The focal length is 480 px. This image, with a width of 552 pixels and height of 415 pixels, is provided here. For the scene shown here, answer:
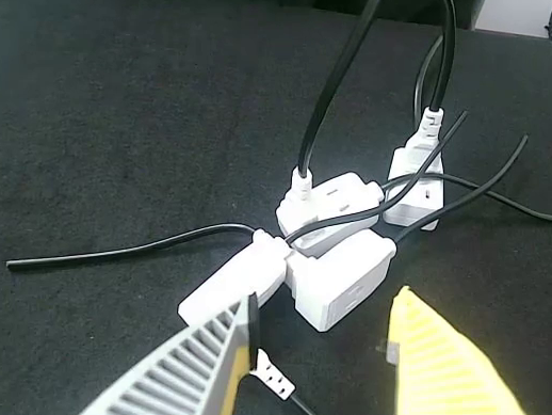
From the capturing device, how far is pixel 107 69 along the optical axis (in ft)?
1.124

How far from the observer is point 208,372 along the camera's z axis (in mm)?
94

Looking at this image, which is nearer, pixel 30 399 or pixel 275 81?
pixel 30 399

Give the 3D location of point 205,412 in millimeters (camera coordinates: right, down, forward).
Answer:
(-13, 36, 85)

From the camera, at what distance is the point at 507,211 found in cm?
28.0

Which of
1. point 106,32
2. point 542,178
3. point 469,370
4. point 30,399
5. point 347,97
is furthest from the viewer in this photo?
point 106,32

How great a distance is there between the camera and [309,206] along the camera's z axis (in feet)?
0.741

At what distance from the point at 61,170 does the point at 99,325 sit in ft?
0.344

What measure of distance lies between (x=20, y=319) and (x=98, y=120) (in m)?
0.137

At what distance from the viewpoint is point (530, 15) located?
1.344m

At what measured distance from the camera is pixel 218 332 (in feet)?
0.353

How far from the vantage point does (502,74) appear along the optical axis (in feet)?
1.197

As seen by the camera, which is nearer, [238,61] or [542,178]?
[542,178]

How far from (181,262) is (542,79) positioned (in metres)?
0.300

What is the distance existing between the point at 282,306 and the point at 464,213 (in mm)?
121

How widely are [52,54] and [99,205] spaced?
0.148 m

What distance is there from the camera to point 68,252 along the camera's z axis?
0.247 meters

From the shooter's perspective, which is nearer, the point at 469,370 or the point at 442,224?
the point at 469,370

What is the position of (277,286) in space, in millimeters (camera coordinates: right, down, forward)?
(1, 36, 222)

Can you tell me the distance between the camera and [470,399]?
0.085 metres

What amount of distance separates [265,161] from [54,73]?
0.538 feet

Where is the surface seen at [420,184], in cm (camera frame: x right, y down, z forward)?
(7.8, -1.3, 26.2)

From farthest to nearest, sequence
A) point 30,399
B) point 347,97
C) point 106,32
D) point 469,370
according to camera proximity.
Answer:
1. point 106,32
2. point 347,97
3. point 30,399
4. point 469,370
